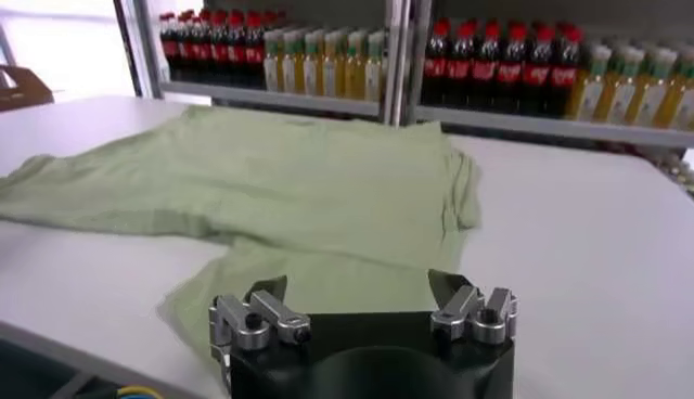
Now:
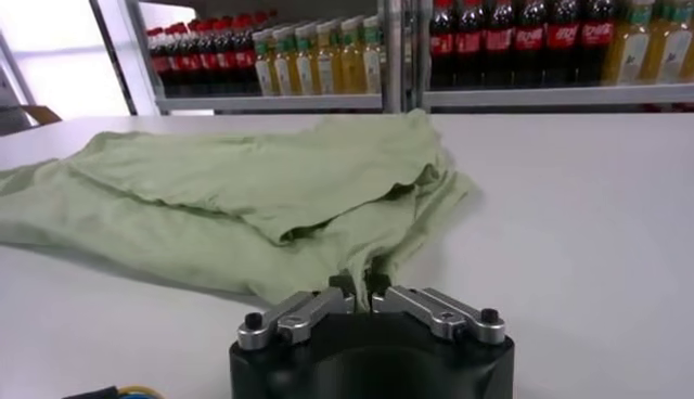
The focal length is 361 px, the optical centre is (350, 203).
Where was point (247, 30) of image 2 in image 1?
[259, 29]
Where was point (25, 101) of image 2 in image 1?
[4, 60]
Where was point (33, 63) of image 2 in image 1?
[15, 22]
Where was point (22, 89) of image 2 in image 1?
[2, 47]
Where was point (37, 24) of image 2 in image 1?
out of view
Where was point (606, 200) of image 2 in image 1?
[551, 208]
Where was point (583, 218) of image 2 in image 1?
[534, 219]
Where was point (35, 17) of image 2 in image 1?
out of view
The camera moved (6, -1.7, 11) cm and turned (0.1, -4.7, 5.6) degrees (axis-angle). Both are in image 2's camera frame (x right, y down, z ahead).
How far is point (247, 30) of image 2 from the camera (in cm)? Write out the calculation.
Same point in image 1: (259, 29)
Lens distortion: small
With the camera's turn undone = (259, 29) rotated by (-0.1, 4.7, -5.6) degrees = (274, 41)
Parallax in x = 274 - 247 = 27 px
Pixels from centre = 274 - 350 = -76 px
Depth = (focal length × move right - pixels from centre × move ahead) / parallax = (361 × 6 - (-76) × 11) / 27 = (2166 - (-836)) / 27 = 3002 / 27 = 111.2 cm
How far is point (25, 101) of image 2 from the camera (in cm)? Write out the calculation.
Same point in image 1: (4, 60)
Lens distortion: small
With the camera's turn undone = (4, 60) rotated by (-0.1, 4.7, -5.6) degrees = (46, 101)
Parallax in x = 46 - 25 = 21 px
Pixels from centre = 46 - 350 = -304 px
Depth = (focal length × move right - pixels from centre × move ahead) / parallax = (361 × 6 - (-304) × 11) / 21 = (2166 - (-3344)) / 21 = 5510 / 21 = 262.4 cm
